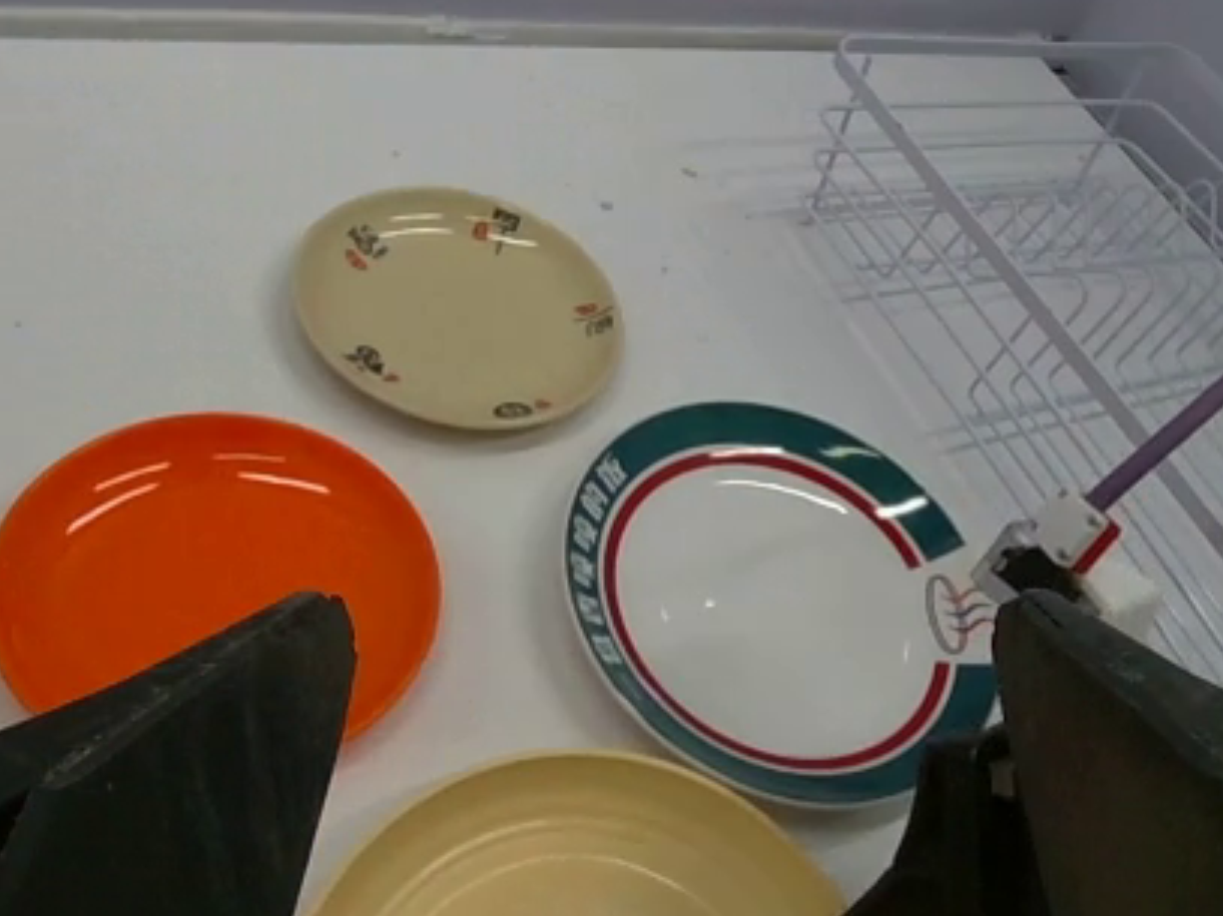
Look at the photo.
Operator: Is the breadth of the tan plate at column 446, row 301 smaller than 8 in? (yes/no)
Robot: yes
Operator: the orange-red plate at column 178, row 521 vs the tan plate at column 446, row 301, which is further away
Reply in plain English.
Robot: Of the orange-red plate at column 178, row 521 and the tan plate at column 446, row 301, the camera is farther from the tan plate.
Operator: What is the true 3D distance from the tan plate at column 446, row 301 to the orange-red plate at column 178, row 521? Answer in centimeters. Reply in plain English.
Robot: From the tan plate at column 446, row 301 to the orange-red plate at column 178, row 521 it is 16.9 cm.
